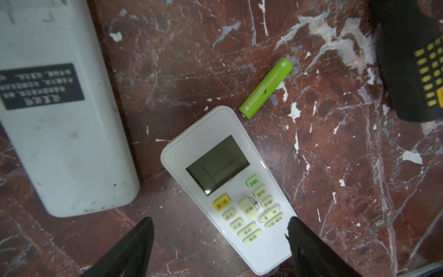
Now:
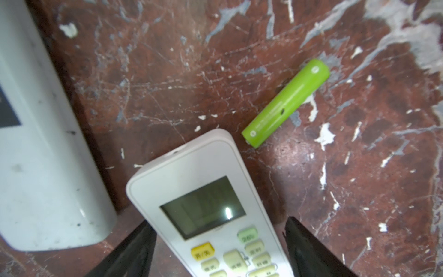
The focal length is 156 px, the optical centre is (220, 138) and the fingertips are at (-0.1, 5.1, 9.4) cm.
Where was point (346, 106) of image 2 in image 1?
[305, 90]
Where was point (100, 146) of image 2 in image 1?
[130, 124]
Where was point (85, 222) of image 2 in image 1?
[119, 183]
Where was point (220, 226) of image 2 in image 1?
[232, 177]
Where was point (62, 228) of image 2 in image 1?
[100, 189]
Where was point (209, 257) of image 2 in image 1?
[227, 207]
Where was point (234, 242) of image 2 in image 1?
[244, 189]
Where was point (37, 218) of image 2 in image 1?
[80, 180]
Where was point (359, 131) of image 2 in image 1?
[316, 108]
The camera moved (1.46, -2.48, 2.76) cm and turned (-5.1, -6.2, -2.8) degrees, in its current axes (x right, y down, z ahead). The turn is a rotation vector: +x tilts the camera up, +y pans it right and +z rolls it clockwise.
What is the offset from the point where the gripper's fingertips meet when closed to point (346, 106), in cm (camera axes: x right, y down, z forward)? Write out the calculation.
Match in image 1: (305, 90)
Lens distortion: small, but non-square pixels can throw off triangulation
Depth ≈ 7.8 cm
Right of the camera = (x − centre x) × depth / focal length = (346 − 220) × 7.8 / 156 = 6.3 cm
Down from the camera = (y − centre y) × depth / focal length = (106 − 138) × 7.8 / 156 = -1.6 cm
From the fingertips = (right, down, depth) − fingertips = (6.3, -1.6, 7.8) − (-0.1, 5.1, 9.4) = (6.4, -6.7, -1.6) cm
Between the fingers? no
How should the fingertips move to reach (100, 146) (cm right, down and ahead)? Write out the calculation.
Match in image 1: (130, 124)
Lens distortion: small
Without the rotation = (130, 124) rotated by (5.1, 6.2, 2.8) degrees = (151, 107)
Shift in x = 151 − 100 = 51 px
Pixels from centre = 151 − 220 = -69 px
Depth = (focal length × move right − pixels from centre × move ahead) / shift = (156 × 1.46 − (-69) × 2.76) / 51 = (227.76 − (-190.44)) / 51 = 418.2 / 51 = 8.2 cm
Right of the camera = (x − centre x) × depth / focal length = (100 − 220) × 8.2 / 156 = -6.3 cm
Down from the camera = (y − centre y) × depth / focal length = (146 − 138) × 8.2 / 156 = 0.4 cm
From the fingertips = (right, down, depth) − fingertips = (-6.3, 0.4, 8.2) − (-0.1, 5.1, 9.4) = (-6.2, -4.7, -1.2) cm
Between the fingers? no
